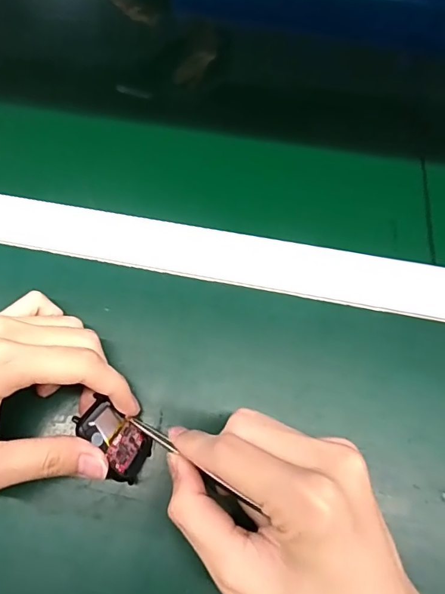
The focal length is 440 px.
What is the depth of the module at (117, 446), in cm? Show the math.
Edges: (72, 418), (138, 477)
True span ≈ 5.2 cm
Apparent span = √((138 - 72)² + (477 - 418)²) = 89 px
Distance = focal length · true span / apparent span = 440 · 5.2 / 89 = 25.7 cm
